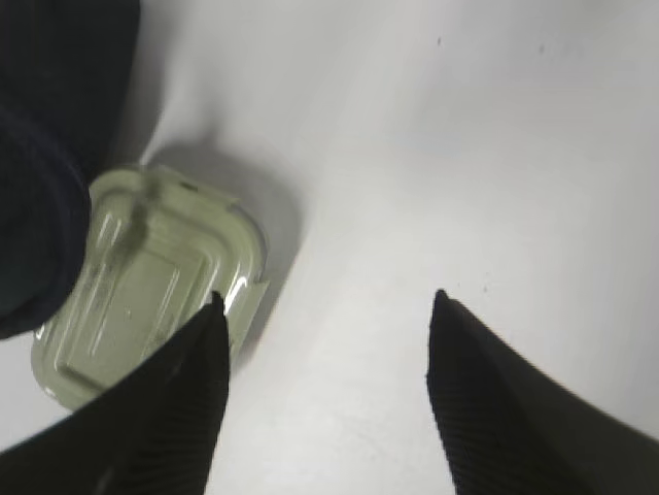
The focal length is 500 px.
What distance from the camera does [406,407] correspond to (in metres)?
0.297

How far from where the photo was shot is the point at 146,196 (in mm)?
254

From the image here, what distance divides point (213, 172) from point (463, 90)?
15.2 centimetres

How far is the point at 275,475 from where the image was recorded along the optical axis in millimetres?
323

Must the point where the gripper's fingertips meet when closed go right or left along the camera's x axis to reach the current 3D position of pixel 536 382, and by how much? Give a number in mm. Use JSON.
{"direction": "right", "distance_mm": 35}

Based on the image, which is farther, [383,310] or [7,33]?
[383,310]

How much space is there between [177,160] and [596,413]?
28.1cm

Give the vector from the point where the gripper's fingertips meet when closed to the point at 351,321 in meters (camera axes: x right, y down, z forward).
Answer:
(0.013, 0.029, 0.178)

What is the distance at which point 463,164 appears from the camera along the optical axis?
0.275 metres

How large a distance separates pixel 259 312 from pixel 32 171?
14.4 cm

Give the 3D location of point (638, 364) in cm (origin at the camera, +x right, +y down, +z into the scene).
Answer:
(16.0, 7.0, 26.5)

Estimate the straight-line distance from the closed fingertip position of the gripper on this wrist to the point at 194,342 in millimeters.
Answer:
35

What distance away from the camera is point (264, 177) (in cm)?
30.1

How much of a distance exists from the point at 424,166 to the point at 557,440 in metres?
0.223

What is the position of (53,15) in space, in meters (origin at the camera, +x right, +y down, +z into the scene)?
(-0.138, -0.105, 0.252)

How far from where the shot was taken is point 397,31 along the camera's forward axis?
27.6 centimetres

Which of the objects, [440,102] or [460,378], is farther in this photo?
[440,102]

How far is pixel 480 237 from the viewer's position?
27.7 cm

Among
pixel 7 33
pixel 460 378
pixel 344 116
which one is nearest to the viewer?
pixel 460 378

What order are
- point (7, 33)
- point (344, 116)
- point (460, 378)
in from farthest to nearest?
1. point (344, 116)
2. point (7, 33)
3. point (460, 378)

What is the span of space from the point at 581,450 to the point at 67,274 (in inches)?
10.09

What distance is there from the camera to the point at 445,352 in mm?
105

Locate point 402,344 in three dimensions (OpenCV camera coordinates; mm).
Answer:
(41, 67, 294)

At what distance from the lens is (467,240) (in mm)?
279

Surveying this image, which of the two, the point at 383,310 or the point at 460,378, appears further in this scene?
the point at 383,310

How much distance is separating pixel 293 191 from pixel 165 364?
0.702 feet

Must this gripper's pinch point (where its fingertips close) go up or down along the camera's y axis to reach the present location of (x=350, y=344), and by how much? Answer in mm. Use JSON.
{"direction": "down", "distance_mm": 43}
